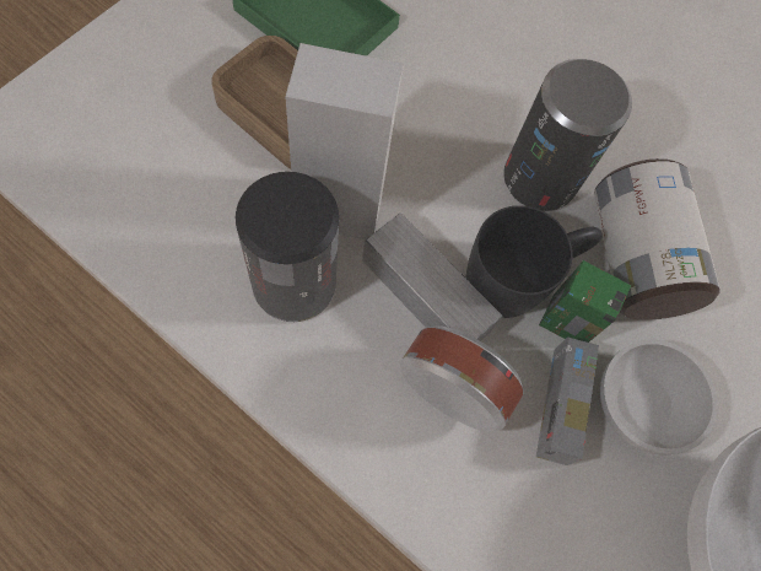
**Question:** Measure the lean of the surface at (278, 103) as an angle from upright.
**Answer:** ~90 deg.

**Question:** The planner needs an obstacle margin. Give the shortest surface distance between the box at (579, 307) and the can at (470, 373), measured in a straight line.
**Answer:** ~2.7 inches.

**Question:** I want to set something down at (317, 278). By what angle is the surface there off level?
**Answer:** ~90 deg.

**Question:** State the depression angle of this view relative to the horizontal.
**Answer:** ~68 deg.

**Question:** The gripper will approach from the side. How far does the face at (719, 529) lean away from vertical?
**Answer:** ~90 deg.

